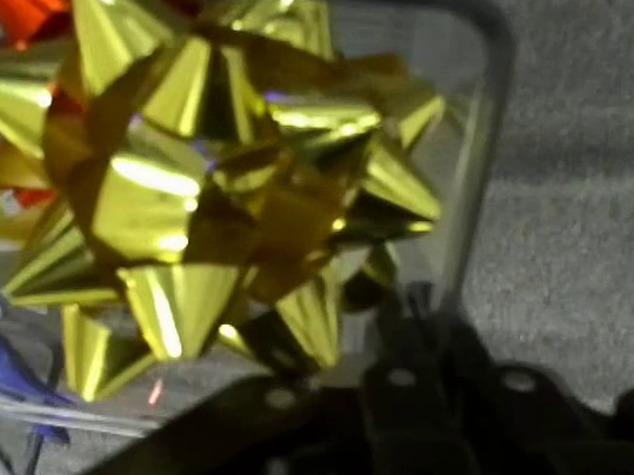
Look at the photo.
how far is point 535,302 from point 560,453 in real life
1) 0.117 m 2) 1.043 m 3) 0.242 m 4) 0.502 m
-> 3) 0.242 m
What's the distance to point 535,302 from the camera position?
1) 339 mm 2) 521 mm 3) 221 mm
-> 1) 339 mm
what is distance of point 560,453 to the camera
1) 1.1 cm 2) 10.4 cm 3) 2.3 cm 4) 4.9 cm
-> 2) 10.4 cm
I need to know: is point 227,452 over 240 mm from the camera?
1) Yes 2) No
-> 2) No
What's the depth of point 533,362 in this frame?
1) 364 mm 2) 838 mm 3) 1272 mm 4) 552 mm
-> 1) 364 mm
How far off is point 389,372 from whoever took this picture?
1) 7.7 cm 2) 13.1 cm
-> 2) 13.1 cm
